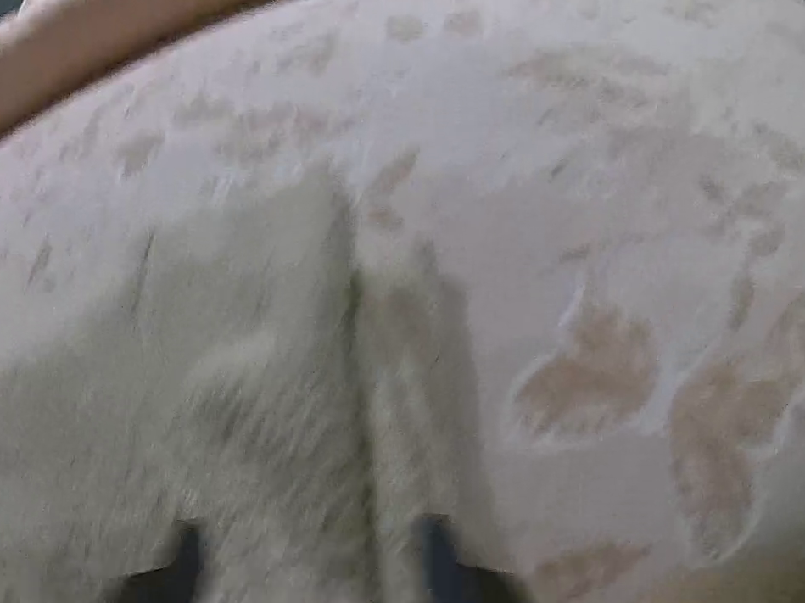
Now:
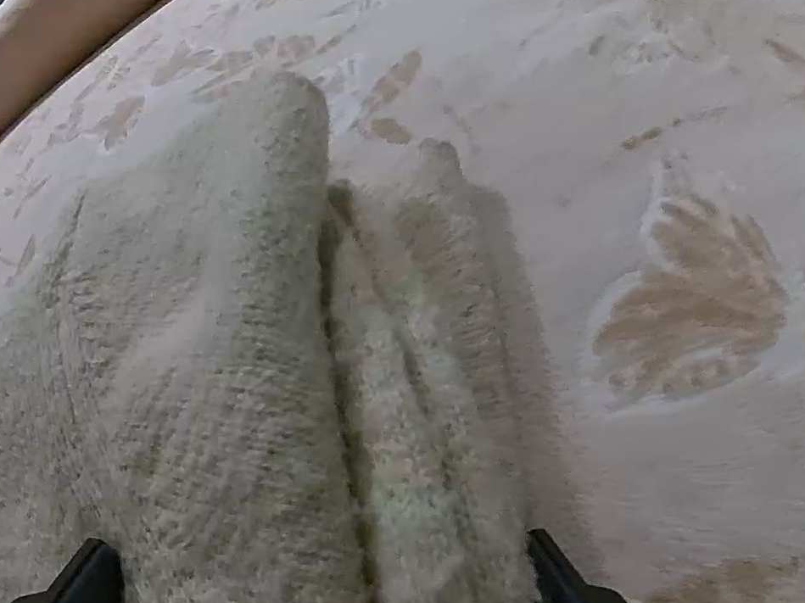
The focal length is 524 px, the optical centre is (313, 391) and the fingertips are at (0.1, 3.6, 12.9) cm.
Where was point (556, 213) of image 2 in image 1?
[501, 303]
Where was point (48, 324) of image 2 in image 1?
[129, 329]
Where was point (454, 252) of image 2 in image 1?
[426, 325]
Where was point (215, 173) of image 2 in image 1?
[274, 246]
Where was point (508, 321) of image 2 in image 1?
[457, 374]
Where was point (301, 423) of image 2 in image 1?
[336, 424]
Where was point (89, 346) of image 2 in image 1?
[165, 352]
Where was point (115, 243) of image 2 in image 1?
[185, 279]
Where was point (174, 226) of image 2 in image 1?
[237, 277]
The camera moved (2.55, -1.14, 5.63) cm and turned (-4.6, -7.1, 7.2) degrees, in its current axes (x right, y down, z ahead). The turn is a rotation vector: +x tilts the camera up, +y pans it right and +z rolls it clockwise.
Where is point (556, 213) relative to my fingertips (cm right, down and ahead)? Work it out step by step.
Match in image 1: (501, 303)
Lens distortion: too large to triangulate
Depth by eye ≈ 14.3 cm
Right of the camera ≈ 7.5 cm
Down from the camera ≈ -5.5 cm
Offset = (right, down, depth) - fingertips = (7.5, -5.5, 14.3) - (0.1, 3.6, 12.9) = (7.4, -9.1, 1.4) cm
Between the fingers? no
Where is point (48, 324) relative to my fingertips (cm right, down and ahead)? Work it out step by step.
Match in image 1: (129, 329)
Lens distortion: too large to triangulate
Depth by eye ≈ 13.2 cm
Right of the camera ≈ -7.4 cm
Down from the camera ≈ -1.9 cm
Offset = (right, down, depth) - fingertips = (-7.4, -1.9, 13.2) - (0.1, 3.6, 12.9) = (-7.5, -5.5, 0.3) cm
Between the fingers? no
